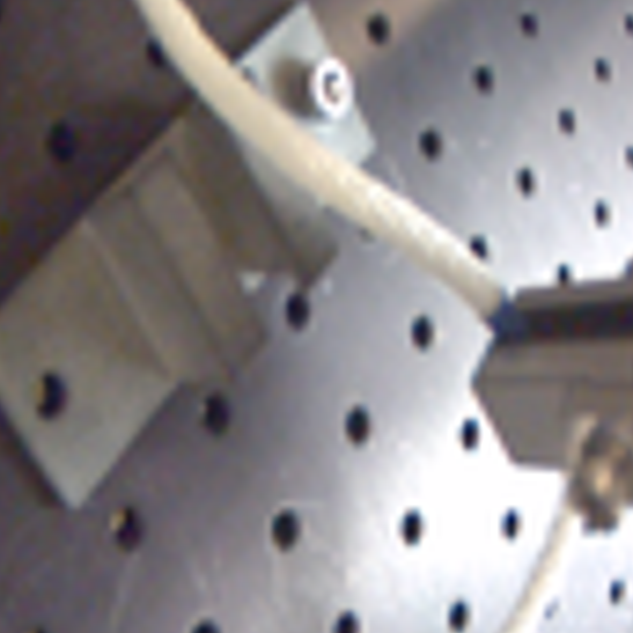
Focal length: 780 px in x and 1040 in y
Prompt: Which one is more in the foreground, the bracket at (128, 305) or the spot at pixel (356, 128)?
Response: Looks like the bracket at (128, 305).

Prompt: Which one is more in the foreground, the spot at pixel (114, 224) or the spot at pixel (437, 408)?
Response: Looks like the spot at pixel (114, 224).

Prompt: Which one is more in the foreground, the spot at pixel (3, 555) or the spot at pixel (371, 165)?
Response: Looks like the spot at pixel (3, 555).

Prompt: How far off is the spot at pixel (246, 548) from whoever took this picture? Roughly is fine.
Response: 16cm.

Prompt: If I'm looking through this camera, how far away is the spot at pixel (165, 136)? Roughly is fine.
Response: 15cm.

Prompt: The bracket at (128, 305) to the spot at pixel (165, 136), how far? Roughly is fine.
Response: Estimated: 3cm.

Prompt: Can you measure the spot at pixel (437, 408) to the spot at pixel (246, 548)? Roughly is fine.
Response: About 6cm.

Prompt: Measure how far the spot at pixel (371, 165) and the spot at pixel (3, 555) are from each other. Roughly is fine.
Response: Around 11cm.

